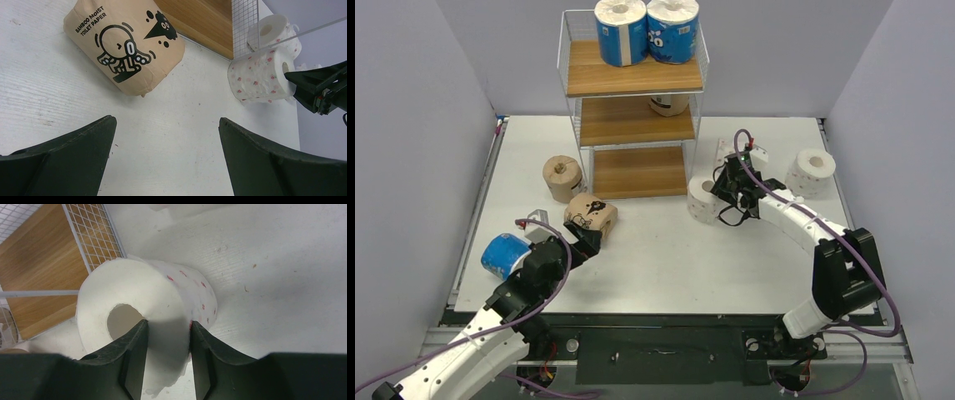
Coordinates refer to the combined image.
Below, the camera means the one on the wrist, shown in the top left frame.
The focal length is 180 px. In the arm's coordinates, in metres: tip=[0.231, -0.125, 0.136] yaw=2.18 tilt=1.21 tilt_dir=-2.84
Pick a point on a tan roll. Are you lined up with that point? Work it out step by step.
Tan roll: at (124, 45)
Going straight down, the gripper lands at: (110, 127)
Offset right in the picture ≈ -0.025 m (measured in the arm's xy plane; from this camera angle, the point appears right of the landing spot)
Offset up in the picture ≈ 0.078 m
Picture right, in the arm's axes = (cos(yaw), sin(yaw)) = (cos(2.18), sin(2.18)) = (-0.572, 0.820)
Picture up, in the arm's axes = (-sin(yaw), cos(yaw)) = (-0.820, -0.572)
Move = offset right * picture right + offset up * picture up = -0.025 * (-0.572, 0.820) + 0.078 * (-0.820, -0.572) = (-0.050, -0.065) m
New position = tip + move = (0.231, -0.125) + (-0.050, -0.065) = (0.181, -0.190) m
Distance to move = sqrt((-0.050)^2 + (-0.065)^2) = 0.082 m
Lined up (within 0.02 m)? 0.082 >= 0.02, so no
